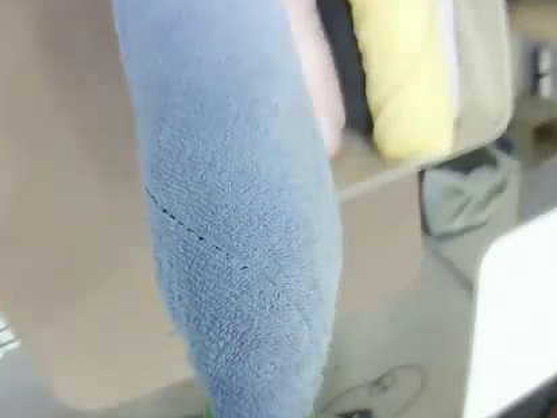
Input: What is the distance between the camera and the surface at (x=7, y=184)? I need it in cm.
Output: The estimated depth of the surface at (x=7, y=184) from the camera is 49.3 cm.
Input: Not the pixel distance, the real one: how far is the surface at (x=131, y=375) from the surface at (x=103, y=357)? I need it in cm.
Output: The distance of the surface at (x=131, y=375) from the surface at (x=103, y=357) is about 5.6 cm.
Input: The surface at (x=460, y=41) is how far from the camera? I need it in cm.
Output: From where the picture was taken, the surface at (x=460, y=41) is about 51.4 cm away.
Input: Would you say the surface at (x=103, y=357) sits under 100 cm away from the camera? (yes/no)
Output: Yes
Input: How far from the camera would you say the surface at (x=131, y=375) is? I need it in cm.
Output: From the lens, the surface at (x=131, y=375) is about 66.8 cm away.
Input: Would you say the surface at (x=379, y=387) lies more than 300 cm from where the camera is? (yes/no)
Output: No
